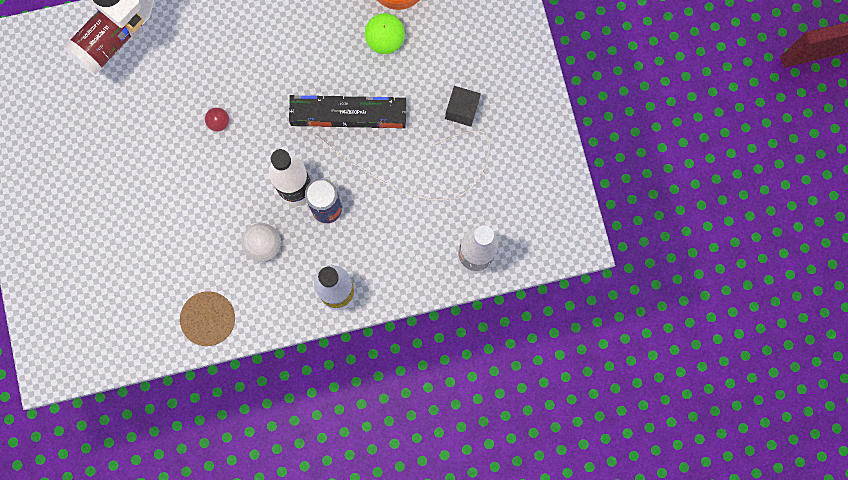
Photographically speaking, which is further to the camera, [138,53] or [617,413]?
[617,413]

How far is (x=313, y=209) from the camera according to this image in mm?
1708

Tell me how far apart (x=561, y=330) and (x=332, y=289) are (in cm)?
124.3

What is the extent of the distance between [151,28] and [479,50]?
593 mm

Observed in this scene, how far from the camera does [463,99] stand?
181.3cm

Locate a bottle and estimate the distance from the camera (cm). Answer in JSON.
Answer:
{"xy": [477, 249], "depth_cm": 163.9}

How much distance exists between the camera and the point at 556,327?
2.743 m

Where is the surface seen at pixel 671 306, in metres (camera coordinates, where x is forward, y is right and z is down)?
(2.757, 0.656, 0.176)

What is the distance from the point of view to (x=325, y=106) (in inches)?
71.68

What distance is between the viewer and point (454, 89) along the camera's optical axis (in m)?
1.816

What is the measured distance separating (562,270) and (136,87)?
2.703 ft

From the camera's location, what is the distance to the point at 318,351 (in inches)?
107.21

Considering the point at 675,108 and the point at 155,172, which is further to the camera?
the point at 675,108

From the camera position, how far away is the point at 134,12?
1.565 metres

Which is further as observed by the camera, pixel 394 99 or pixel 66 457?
pixel 66 457

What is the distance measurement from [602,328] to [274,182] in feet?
4.324

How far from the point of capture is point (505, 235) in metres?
1.826

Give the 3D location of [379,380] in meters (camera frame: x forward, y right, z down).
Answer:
(2.714, -0.116, 0.367)
